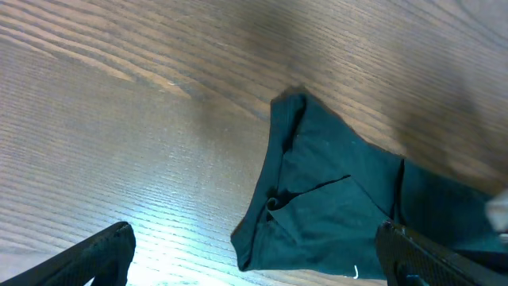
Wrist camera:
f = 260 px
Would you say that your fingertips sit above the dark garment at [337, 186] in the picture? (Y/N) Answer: N
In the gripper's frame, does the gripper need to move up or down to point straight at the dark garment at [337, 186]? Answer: down
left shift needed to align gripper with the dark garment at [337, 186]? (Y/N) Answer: N
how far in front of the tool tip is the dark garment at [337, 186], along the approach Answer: ~177 mm
